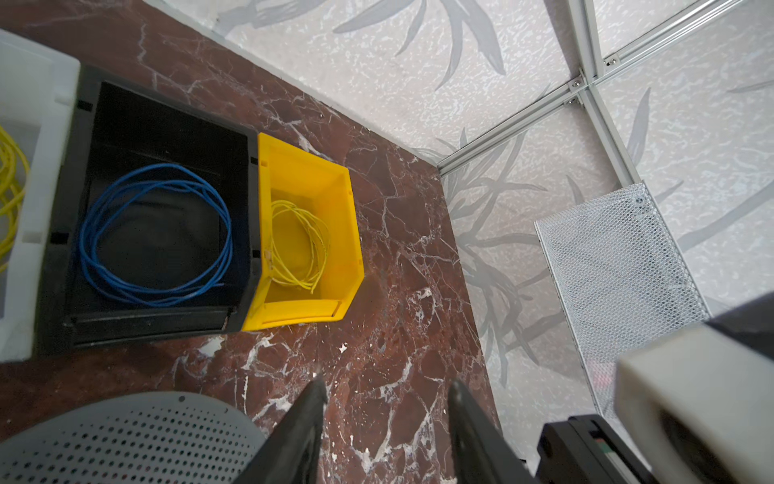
<question>which object is closer to the fingertips, the black bin at column 251, row 201 or the blue coil at column 154, row 234? select one please.
(A) the blue coil
(B) the black bin</question>
<answer>(B)</answer>
<question>For the blue coil at column 154, row 234, the stationary target, which direction must the yellow bin at column 350, row 234 be moved horizontally in the image?
(A) right
(B) left</question>
<answer>(B)</answer>
